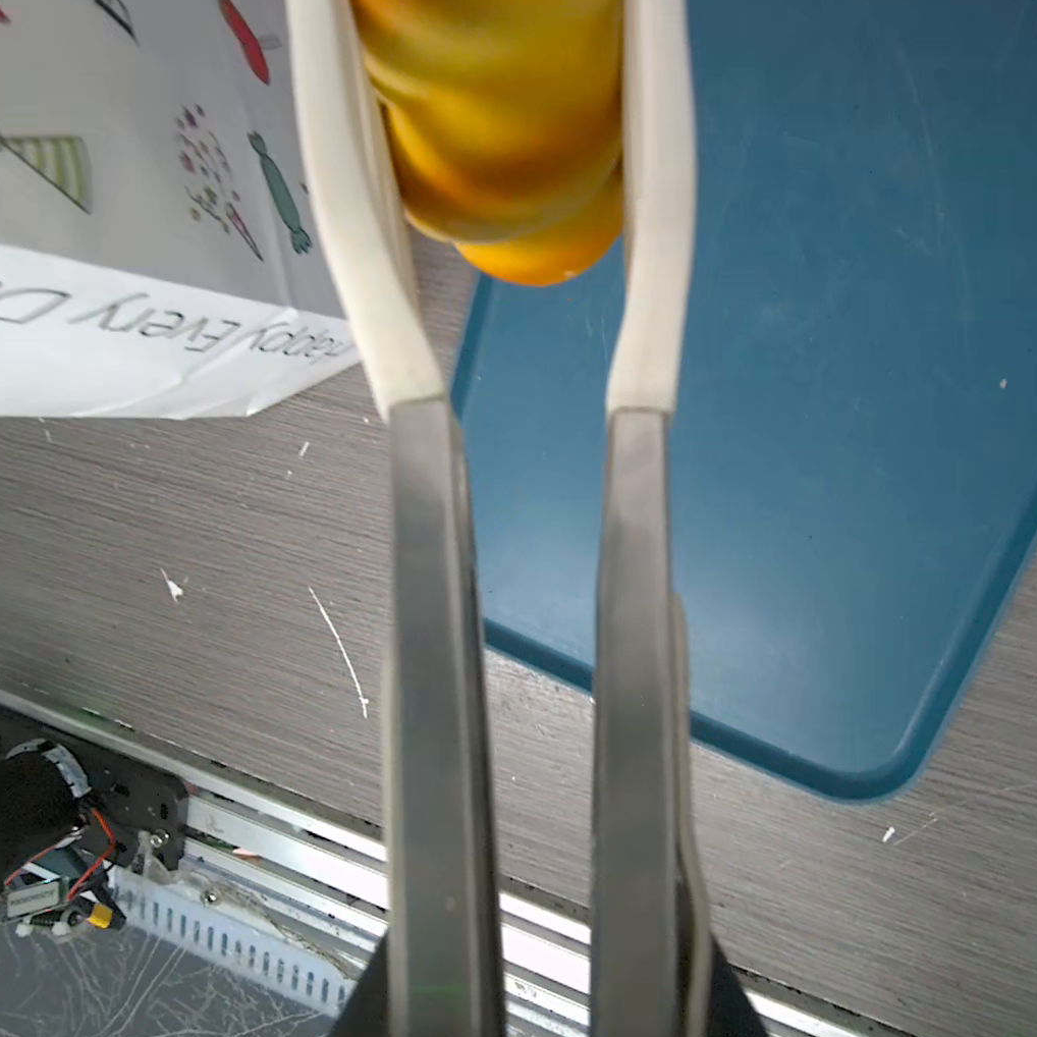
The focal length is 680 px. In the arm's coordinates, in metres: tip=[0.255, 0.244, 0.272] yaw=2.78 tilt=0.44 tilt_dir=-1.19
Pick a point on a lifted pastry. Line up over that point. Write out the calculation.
Lifted pastry: pixel (493, 66)
Where the gripper would land: (696, 558)
Gap right in the picture ≈ -0.008 m
Gap up in the picture ≈ 0.105 m
Picture right, in the arm's axes = (cos(yaw), sin(yaw)) = (cos(2.78), sin(2.78)) = (-0.935, 0.354)
Picture up, in the arm's axes = (-sin(yaw), cos(yaw)) = (-0.354, -0.935)
Move = gap right × picture right + gap up × picture up = -0.008 × (-0.935, 0.354) + 0.105 × (-0.354, -0.935) = (-0.030, -0.101) m
Goal = tip + move = (0.255, 0.244) + (-0.030, -0.101) = (0.225, 0.143) m
Length of the move = √((-0.030)² + (-0.101)²) = 0.105 m
Lined up before moving (within 0.02 m)? 0.105 ≥ 0.02, so no
